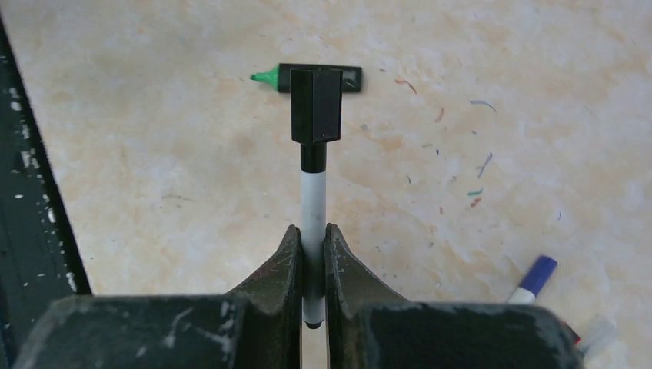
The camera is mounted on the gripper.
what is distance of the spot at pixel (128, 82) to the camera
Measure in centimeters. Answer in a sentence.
The z-distance from the camera to the spot at pixel (128, 82) is 31.9 cm.

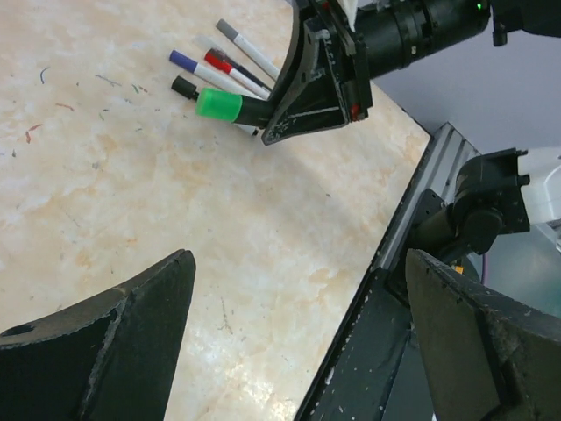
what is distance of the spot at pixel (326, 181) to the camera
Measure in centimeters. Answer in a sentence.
The z-distance from the camera to the spot at pixel (326, 181) is 46.0 cm.

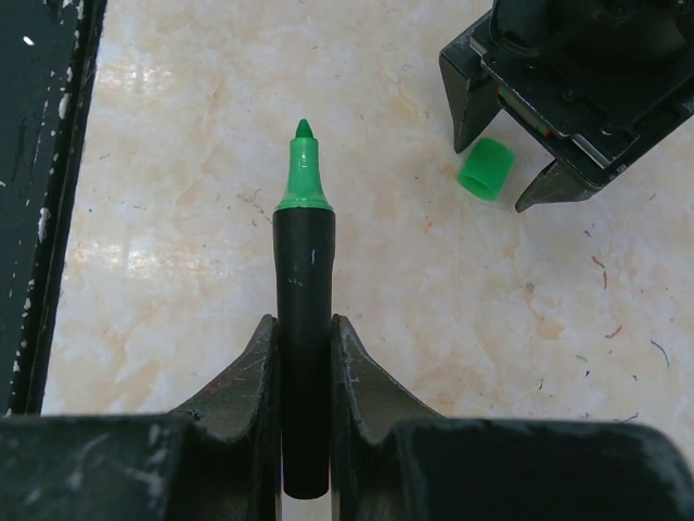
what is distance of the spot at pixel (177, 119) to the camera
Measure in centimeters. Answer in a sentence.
The z-distance from the camera to the spot at pixel (177, 119) is 25.3 cm.

